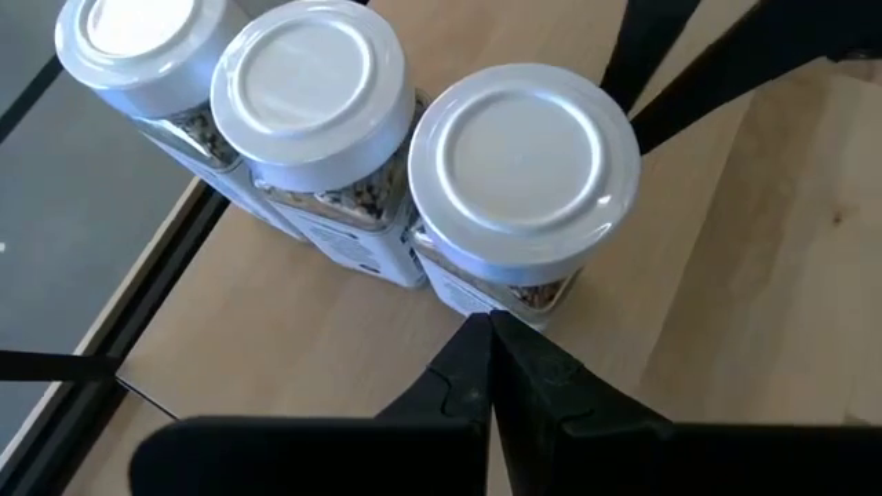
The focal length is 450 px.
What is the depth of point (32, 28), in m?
1.448
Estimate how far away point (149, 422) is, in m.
0.226
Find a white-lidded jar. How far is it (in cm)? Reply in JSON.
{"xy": [139, 47], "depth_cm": 10.3}
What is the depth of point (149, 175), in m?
1.234
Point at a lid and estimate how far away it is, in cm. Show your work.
Position in the image: (525, 160)
Edge pixels: (445, 255), (593, 86)
Size in pixels = √((593 − 445)² + (255 − 86)²) = 225 px
Real size ≈ 4.4 cm
Distance = focal length × real size / size in pixels = 450 × 4.4 / 225 = 8.8 cm
